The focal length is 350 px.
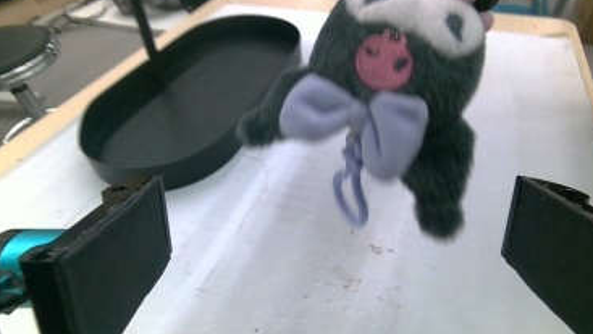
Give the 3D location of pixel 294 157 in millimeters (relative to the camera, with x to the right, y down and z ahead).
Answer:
(-1, -9, 315)

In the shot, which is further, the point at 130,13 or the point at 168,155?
the point at 130,13

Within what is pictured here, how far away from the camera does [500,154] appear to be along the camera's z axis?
0.993 feet

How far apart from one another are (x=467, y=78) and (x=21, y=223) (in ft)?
1.091

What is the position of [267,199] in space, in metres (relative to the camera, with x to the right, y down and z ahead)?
(-0.023, 0.026, 0.283)

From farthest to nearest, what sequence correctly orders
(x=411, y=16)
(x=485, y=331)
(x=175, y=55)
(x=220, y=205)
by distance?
(x=175, y=55) > (x=220, y=205) > (x=485, y=331) > (x=411, y=16)

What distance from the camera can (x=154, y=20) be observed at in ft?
6.825

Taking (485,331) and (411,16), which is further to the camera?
(485,331)

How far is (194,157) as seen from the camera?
0.283 m

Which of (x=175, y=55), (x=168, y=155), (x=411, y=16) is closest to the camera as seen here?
(x=411, y=16)

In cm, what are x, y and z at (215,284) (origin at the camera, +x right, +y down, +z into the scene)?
(-5.4, 7.9, 23.4)

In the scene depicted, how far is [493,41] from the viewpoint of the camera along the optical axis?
0.444 meters

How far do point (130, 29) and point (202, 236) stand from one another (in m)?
2.226

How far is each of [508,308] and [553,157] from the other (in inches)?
6.22

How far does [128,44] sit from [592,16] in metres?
2.265

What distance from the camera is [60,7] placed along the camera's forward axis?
239.3 centimetres

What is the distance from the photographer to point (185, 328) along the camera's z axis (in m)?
0.215

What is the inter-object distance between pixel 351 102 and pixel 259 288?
157mm

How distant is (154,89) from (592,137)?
441mm

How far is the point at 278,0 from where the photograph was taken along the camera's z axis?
600 millimetres

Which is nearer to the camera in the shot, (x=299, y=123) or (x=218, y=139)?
(x=299, y=123)

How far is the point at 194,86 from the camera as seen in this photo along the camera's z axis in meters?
0.407

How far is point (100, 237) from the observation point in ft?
0.199
